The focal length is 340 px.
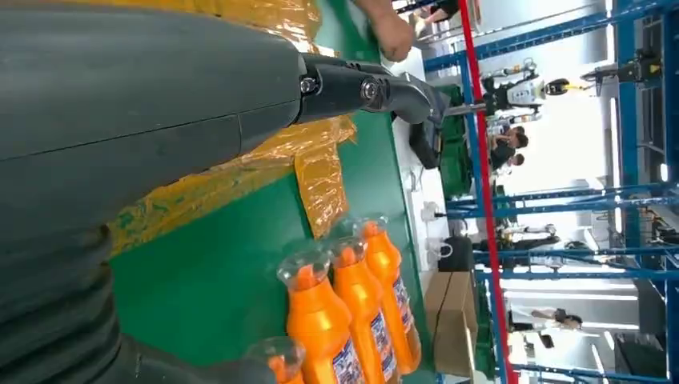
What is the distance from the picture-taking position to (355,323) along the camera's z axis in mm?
458

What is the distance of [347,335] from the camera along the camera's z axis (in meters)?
0.394

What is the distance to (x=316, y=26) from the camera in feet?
1.738

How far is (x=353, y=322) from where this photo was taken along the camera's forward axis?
0.459 meters
